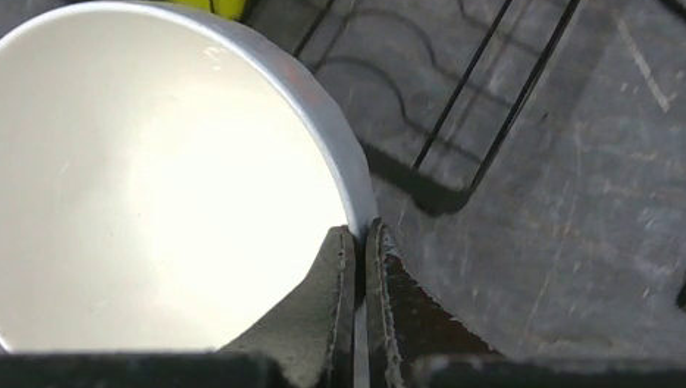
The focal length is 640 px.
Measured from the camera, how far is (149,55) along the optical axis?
0.569 ft

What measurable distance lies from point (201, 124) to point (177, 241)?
0.129ft

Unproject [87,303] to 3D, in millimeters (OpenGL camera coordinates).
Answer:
(-76, -33, -194)

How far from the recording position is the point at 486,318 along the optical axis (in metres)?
0.339

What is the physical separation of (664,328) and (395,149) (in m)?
0.174

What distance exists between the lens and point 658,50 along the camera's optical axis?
36.8 centimetres

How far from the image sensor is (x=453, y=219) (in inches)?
13.86

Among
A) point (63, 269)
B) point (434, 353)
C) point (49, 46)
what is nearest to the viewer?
point (434, 353)

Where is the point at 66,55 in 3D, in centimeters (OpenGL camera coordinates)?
(-7.0, 3.6, -16.4)

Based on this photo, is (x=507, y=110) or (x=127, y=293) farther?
(x=507, y=110)

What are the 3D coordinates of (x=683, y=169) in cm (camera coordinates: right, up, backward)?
(19.4, 1.4, -35.2)

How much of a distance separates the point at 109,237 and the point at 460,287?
0.662ft

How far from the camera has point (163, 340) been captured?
19.9 cm

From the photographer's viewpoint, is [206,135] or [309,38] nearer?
[206,135]

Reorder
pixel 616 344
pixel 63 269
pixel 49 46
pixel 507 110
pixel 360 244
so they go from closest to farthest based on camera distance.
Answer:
1. pixel 360 244
2. pixel 49 46
3. pixel 63 269
4. pixel 616 344
5. pixel 507 110

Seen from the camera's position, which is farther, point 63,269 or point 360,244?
point 63,269

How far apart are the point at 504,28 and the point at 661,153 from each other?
0.117m

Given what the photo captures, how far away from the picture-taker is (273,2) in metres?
0.387

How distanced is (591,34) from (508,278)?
157 millimetres

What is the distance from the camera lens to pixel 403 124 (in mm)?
366

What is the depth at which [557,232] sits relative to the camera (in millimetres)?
347

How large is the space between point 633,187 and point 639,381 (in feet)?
1.151

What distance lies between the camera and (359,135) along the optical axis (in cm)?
36.6
